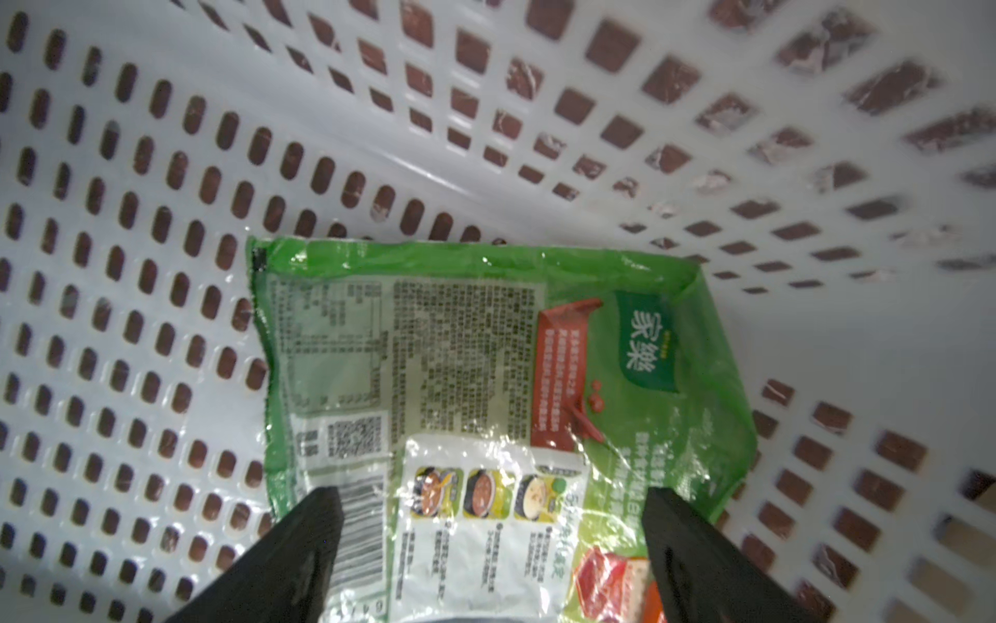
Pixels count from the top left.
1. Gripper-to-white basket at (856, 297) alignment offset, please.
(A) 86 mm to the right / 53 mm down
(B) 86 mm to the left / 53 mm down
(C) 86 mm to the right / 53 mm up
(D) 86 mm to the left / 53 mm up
C
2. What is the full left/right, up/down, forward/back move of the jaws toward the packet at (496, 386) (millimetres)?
1 mm to the right / 16 mm up / 28 mm forward
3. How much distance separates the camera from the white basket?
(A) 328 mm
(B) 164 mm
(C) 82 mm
C
